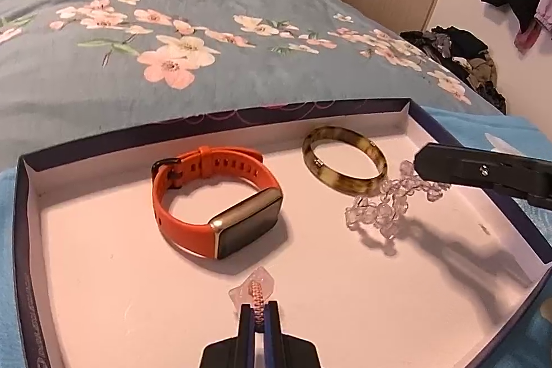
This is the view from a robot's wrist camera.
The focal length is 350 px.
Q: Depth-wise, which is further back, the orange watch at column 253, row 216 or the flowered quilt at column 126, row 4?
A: The flowered quilt
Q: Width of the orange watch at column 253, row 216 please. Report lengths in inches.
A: 2.6 in
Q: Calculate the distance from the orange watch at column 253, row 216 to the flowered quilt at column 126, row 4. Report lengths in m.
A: 0.667 m
